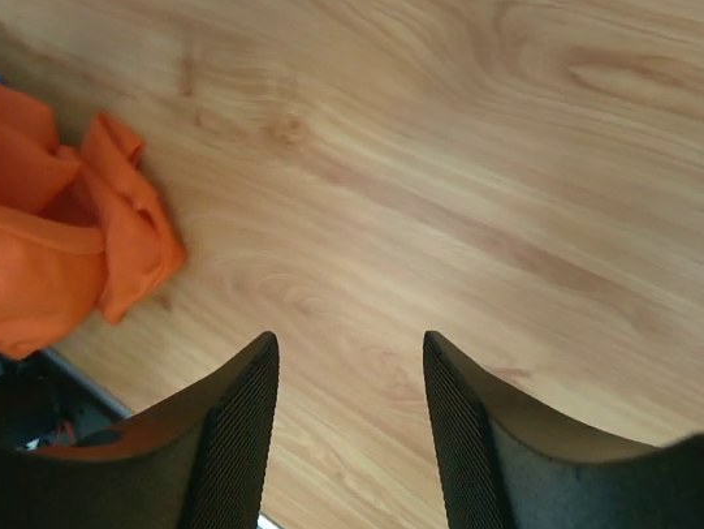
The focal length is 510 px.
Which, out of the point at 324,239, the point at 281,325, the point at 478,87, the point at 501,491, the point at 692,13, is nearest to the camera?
the point at 501,491

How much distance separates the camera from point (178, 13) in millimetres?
338

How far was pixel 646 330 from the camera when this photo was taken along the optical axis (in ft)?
0.79

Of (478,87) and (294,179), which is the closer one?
(478,87)

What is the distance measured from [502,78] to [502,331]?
13.1 cm

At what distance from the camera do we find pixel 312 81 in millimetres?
301

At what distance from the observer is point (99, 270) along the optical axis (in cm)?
37.8

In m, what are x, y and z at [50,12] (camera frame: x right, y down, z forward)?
(-0.235, -0.196, 0.394)

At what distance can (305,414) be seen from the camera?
347mm

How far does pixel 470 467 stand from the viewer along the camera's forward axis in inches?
3.64

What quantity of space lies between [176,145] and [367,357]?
0.657ft

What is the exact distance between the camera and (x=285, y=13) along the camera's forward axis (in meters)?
0.30

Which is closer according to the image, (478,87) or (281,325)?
(478,87)

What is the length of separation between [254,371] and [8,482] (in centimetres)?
7.5

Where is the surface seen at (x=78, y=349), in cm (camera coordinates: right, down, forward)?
(-24.8, 7.7, 45.3)

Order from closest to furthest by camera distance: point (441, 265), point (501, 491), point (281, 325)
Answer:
1. point (501, 491)
2. point (441, 265)
3. point (281, 325)

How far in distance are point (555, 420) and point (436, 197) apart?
205 mm

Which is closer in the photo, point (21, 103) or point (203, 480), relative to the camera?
point (203, 480)

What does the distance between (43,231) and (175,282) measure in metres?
0.09

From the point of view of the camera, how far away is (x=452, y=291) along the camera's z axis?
0.930 ft

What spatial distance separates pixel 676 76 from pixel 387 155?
0.14 meters

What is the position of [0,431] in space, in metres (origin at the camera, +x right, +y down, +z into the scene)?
(-0.293, 0.140, 0.413)

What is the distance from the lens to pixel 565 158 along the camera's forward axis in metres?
0.25
